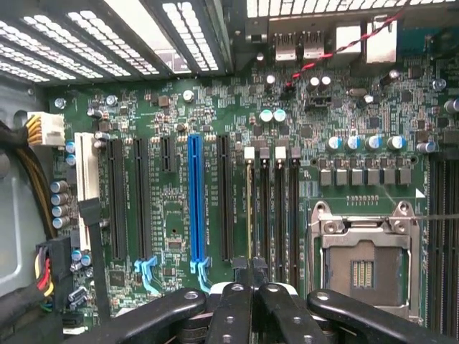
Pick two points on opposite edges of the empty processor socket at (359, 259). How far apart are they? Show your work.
Actual span: about 7.4 cm
Edges: (312, 259), (419, 259)
Span in pixels = 419 - 312 = 107 px
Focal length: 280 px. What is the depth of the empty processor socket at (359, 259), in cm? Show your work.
Depth = focal length * actual span / span in pixels = 280 * 7.4 / 107 = 19.4 cm
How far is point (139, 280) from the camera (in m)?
0.217
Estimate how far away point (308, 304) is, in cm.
9.8
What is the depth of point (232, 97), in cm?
20.3
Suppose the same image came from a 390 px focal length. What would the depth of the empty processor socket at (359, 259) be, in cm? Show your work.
Depth = focal length * actual span / span in pixels = 390 * 7.4 / 107 = 27.0 cm
